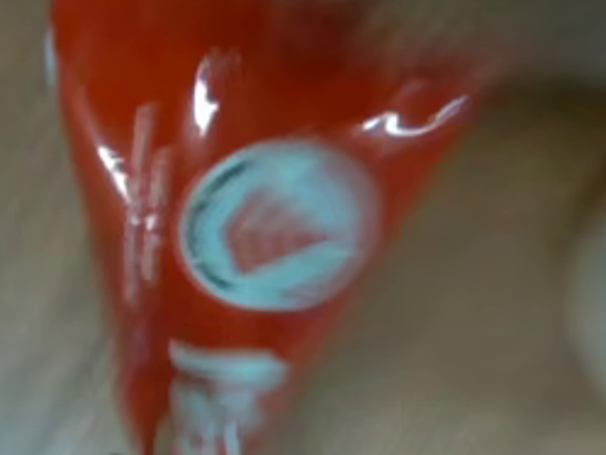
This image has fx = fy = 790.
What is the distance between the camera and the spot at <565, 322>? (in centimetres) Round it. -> 18 cm
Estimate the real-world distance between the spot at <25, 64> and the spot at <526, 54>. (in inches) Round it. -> 4 in
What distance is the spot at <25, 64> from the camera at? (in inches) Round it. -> 7 in
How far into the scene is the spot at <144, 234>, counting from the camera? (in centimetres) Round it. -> 15 cm
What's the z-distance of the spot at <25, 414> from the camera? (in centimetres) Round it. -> 17 cm
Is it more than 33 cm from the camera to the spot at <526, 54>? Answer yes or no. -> No
